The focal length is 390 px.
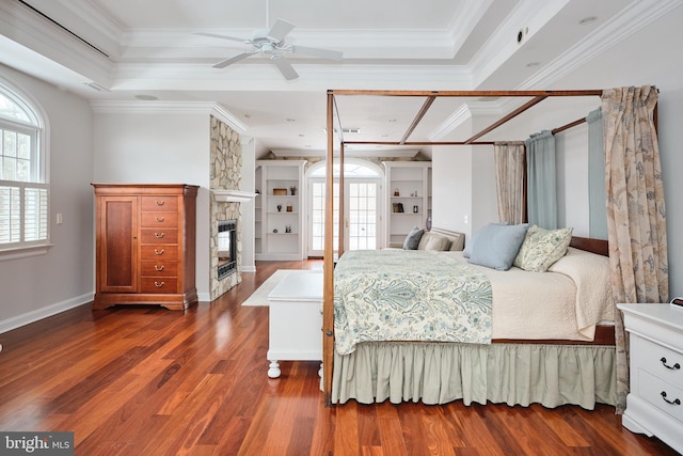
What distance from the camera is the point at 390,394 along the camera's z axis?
2375mm

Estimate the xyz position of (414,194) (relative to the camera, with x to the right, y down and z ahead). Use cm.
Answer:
(173, -78, 912)

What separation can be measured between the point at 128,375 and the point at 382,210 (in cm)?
704

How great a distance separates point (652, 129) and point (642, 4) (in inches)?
36.1

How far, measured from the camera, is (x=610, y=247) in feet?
7.36

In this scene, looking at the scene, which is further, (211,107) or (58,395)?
(211,107)

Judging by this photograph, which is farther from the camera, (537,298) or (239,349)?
(239,349)

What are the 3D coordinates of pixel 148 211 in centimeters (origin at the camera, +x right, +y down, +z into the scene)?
(-230, -19, 460)

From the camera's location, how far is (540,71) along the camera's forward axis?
12.4 ft

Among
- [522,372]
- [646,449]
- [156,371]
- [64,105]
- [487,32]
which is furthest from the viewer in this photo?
[64,105]

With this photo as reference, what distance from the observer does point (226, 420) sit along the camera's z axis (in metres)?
2.19

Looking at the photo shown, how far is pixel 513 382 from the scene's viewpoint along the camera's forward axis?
2.36m

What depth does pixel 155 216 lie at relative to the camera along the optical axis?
461cm

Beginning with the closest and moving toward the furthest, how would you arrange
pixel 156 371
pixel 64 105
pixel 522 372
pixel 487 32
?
1. pixel 522 372
2. pixel 156 371
3. pixel 487 32
4. pixel 64 105

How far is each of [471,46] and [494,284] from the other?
8.63 feet

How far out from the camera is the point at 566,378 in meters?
2.36

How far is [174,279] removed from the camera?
4633mm

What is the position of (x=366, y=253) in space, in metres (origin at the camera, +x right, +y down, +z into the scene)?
(0.24, 0.25, 3.73)

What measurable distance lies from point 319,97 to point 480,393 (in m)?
3.67

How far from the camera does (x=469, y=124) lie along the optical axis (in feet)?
16.5

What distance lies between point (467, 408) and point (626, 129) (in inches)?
74.4

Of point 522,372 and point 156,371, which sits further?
point 156,371

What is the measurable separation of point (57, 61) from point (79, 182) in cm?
163
